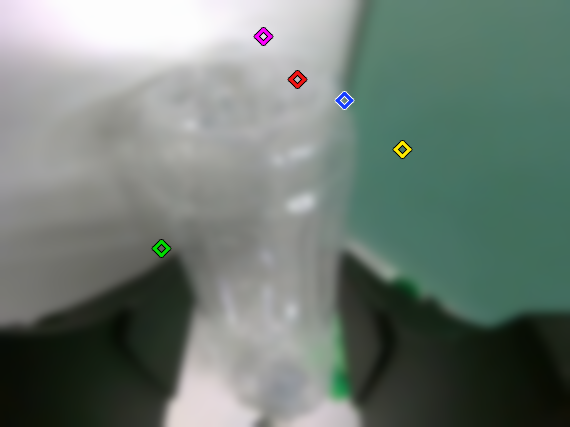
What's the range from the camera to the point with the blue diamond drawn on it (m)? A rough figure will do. roughly 0.17 meters
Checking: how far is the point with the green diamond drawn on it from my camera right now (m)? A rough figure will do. roughly 0.14 meters
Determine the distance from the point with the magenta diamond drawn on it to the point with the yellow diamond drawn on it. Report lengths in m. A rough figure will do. roughly 0.08 meters
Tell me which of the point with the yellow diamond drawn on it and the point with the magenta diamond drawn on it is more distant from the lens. the point with the yellow diamond drawn on it
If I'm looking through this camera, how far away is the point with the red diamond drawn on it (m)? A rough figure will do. roughly 0.13 meters
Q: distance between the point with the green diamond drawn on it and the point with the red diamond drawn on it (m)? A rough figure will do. roughly 0.09 meters
